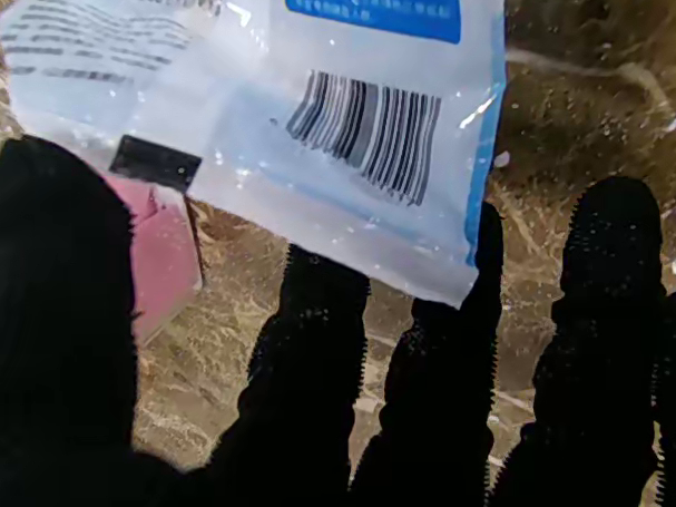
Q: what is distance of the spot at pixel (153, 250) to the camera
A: approximately 9.2 in
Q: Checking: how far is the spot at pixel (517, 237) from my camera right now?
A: approximately 6.4 in
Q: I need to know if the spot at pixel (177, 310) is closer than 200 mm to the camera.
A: no
